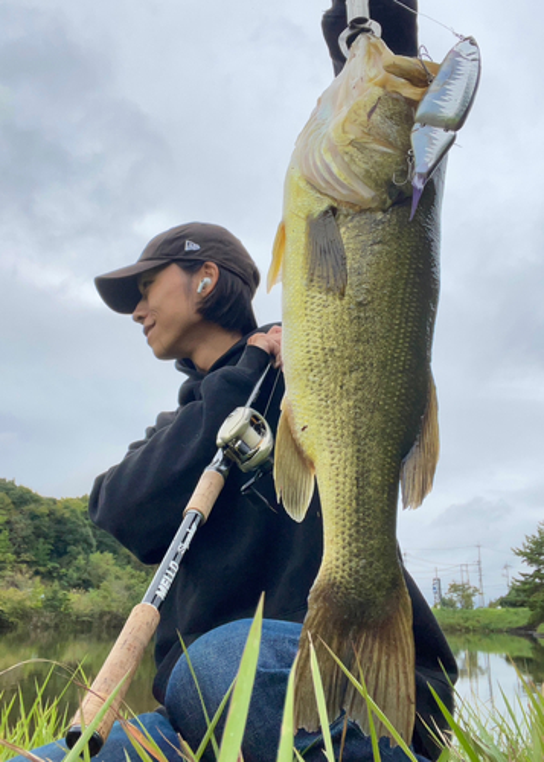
camera-to-black cap @ 179,252 distance (cm): 145
camera-nearest of the spot at pixel 387,538 and the hoodie sleeve @ 169,462: spot at pixel 387,538
the baitcasting reel @ 246,439/the spot at pixel 354,642 farther from lens: baitcasting reel @ 246,439
